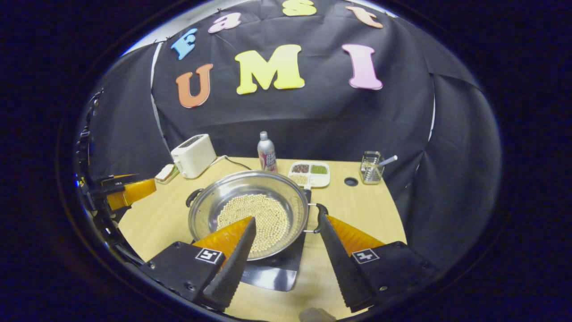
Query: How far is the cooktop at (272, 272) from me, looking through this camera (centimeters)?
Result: 19.9
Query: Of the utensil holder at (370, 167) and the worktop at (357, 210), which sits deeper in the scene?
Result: utensil holder
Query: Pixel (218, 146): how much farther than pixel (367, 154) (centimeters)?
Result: 36.2
